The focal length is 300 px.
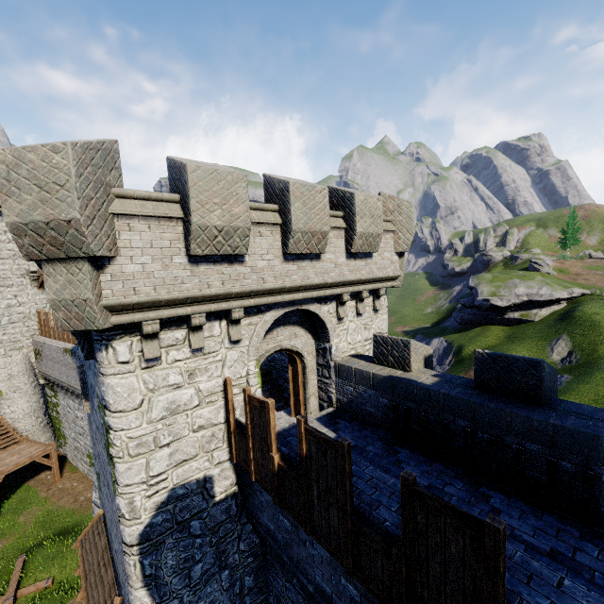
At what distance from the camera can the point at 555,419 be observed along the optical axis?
5.78m

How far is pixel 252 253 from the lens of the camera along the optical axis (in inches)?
298

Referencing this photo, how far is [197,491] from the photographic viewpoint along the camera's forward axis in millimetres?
7461

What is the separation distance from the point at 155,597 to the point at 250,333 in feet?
20.8

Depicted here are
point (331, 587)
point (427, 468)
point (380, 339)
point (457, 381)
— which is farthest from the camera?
point (380, 339)

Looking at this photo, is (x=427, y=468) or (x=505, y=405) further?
(x=427, y=468)

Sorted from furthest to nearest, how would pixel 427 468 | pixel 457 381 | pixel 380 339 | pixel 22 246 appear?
1. pixel 380 339
2. pixel 457 381
3. pixel 427 468
4. pixel 22 246

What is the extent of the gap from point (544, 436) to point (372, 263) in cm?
658

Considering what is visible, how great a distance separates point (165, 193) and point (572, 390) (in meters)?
34.5

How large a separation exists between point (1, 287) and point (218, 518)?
2643 cm

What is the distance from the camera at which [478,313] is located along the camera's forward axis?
45969 millimetres

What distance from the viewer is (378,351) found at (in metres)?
9.42

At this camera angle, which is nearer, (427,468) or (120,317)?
(120,317)

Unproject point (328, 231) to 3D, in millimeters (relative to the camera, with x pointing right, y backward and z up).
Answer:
(759, -8523, 1984)

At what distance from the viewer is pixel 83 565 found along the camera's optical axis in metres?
11.0

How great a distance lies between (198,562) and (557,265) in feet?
214

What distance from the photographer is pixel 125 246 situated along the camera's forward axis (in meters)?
5.81

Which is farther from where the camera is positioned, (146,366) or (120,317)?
(146,366)

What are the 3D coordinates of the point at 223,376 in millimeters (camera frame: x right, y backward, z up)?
(-2022, -7750, -1901)

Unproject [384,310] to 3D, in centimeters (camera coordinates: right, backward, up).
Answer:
(329, -1203, -32)

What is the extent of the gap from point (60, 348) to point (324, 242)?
21619mm

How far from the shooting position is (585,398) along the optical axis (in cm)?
2491

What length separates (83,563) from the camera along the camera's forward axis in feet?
36.2
